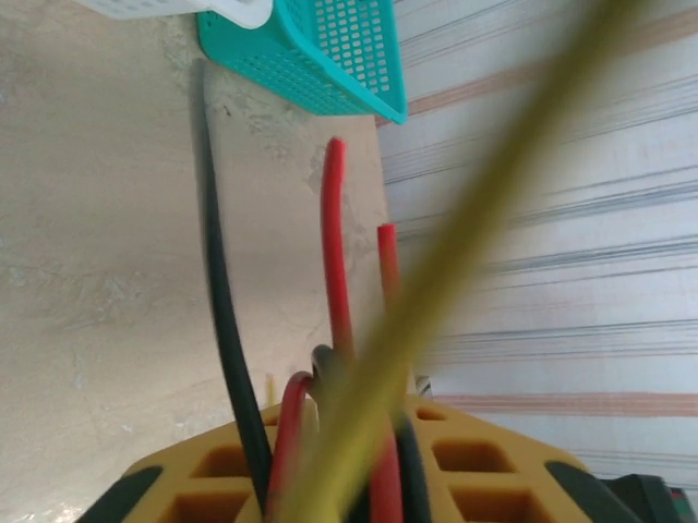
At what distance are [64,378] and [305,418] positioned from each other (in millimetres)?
215

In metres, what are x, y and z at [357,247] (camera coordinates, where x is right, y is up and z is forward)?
(0.017, 0.015, 0.577)

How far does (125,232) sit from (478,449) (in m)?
0.269

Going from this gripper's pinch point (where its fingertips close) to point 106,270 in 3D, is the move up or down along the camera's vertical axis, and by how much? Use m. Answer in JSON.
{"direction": "up", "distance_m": 0.027}

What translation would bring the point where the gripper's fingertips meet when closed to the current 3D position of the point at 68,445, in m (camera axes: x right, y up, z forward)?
(-0.151, -0.067, 0.135)

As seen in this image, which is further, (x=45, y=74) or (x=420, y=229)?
(x=420, y=229)

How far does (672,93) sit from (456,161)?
0.305 metres

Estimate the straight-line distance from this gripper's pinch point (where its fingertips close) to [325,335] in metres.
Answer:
0.387

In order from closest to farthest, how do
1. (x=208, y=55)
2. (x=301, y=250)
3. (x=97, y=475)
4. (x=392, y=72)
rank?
(x=97, y=475)
(x=208, y=55)
(x=301, y=250)
(x=392, y=72)

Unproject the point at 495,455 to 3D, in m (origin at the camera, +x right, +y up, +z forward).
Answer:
(0.024, -0.031, 0.066)

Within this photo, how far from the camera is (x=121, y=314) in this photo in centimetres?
26.6

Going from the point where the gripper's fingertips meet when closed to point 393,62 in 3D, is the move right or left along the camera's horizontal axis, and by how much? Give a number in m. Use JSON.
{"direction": "right", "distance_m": 0.057}

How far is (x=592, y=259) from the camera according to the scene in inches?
25.04

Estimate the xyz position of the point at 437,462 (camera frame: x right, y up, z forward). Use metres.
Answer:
(0.016, -0.035, 0.072)

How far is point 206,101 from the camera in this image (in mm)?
360

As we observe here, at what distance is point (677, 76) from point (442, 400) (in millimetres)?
603

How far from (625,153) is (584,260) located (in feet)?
0.544

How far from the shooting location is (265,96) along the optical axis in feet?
1.431

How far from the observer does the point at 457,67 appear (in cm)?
70.8

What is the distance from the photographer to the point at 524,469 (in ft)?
0.200

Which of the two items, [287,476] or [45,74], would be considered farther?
[45,74]

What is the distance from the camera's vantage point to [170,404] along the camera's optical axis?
0.288 meters

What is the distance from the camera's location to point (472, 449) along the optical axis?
0.071 m

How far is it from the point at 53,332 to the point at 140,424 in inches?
3.15

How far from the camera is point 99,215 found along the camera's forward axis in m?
0.263

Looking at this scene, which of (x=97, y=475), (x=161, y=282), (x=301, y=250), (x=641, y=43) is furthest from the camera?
(x=641, y=43)

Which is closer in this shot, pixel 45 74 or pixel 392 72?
pixel 45 74
